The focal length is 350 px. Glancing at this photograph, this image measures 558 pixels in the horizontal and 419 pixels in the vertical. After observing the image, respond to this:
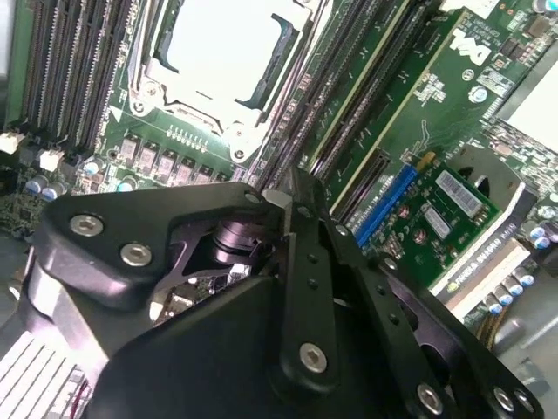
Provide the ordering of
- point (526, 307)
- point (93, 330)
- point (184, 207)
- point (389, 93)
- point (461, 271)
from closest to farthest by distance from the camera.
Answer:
point (93, 330), point (184, 207), point (461, 271), point (389, 93), point (526, 307)

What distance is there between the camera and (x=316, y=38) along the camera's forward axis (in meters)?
0.157

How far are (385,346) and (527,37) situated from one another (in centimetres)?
16.4

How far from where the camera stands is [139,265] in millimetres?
69

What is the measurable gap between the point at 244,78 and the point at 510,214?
0.124 m

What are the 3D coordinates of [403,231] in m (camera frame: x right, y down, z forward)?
(0.062, 0.012, 0.170)

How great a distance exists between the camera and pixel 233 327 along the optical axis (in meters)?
0.070

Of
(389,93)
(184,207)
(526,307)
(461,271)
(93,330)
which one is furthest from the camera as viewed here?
(526,307)

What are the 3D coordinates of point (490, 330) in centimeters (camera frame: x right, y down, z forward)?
(14.7, 8.6, 23.7)

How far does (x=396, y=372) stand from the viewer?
6.9 centimetres

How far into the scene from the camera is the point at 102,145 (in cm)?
18.5

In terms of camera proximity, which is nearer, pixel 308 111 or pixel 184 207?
pixel 184 207

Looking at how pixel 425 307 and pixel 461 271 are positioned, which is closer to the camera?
pixel 425 307

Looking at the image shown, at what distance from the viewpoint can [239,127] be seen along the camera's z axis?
17.5cm

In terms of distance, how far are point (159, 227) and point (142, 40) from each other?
11.7 centimetres

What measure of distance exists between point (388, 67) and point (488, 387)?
0.135 meters

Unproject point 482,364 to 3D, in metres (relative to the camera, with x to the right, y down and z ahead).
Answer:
(0.054, 0.041, 0.089)

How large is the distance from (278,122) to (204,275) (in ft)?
0.325

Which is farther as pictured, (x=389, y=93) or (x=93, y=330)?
(x=389, y=93)

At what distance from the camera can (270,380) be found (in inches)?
2.43

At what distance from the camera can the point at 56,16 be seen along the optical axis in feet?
0.506

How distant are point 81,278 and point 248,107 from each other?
12.3 cm

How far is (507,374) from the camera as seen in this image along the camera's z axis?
0.296 ft
